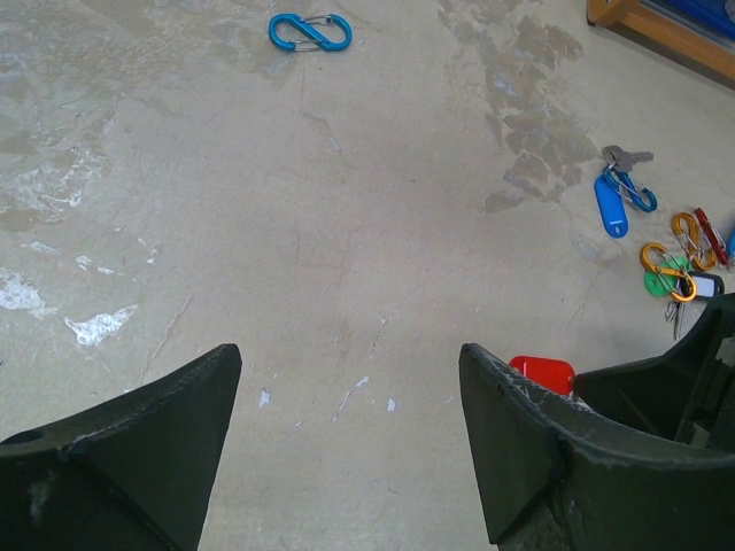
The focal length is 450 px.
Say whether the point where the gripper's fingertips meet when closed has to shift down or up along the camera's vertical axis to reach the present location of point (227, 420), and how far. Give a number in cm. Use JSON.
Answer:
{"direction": "down", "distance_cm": 1.8}

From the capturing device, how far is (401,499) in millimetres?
249

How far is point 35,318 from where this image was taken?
20.5 cm

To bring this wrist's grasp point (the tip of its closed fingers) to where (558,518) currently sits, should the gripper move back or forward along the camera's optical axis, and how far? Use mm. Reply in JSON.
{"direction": "back", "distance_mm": 77}

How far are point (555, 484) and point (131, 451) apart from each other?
0.242 feet

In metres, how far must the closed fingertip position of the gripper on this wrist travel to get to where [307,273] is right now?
0.110

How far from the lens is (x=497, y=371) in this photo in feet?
0.371

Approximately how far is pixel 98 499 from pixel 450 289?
23.0cm

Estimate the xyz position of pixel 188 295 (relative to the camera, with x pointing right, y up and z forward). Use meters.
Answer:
(-0.095, -0.008, 0.229)

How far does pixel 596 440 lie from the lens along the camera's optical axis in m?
0.071

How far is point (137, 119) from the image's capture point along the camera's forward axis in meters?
0.233

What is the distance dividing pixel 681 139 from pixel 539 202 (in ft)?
0.552

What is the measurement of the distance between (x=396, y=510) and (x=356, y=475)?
0.102 feet

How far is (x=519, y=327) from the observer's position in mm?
291

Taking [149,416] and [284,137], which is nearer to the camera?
[149,416]

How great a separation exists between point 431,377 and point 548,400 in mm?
174

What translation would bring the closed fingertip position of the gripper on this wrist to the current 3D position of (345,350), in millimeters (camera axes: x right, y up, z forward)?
(-8, -15, 103)

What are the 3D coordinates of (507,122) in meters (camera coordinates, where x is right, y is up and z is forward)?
(0.094, 0.111, 0.314)

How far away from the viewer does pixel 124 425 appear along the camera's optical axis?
0.260 feet

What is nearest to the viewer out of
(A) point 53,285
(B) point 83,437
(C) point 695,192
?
(B) point 83,437

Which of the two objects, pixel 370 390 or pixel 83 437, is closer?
pixel 83 437

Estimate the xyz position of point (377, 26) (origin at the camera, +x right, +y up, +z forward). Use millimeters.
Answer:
(3, 165, 290)

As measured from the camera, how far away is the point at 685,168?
0.368 m

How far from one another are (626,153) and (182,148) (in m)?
0.318

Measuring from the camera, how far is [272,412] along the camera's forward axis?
0.234m

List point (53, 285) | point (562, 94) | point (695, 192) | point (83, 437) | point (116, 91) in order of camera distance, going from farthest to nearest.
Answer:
point (695, 192), point (562, 94), point (116, 91), point (53, 285), point (83, 437)
